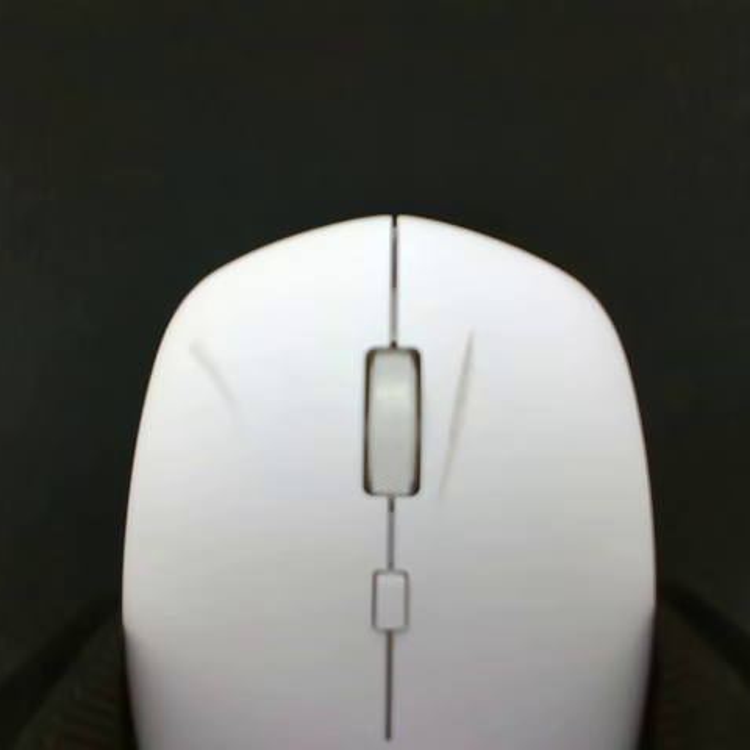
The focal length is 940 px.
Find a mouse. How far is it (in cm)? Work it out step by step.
Position in the image: (389, 530)
Edge pixels: (132, 482), (647, 482)
Span in pixels = 647 − 132 = 515 px
Physical span ≈ 5.8 cm
Distance = focal length × physical span / span in pixels = 940 × 5.8 / 515 = 10.6 cm
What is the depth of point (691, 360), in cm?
13.1
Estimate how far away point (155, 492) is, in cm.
10.6
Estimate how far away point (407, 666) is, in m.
0.102
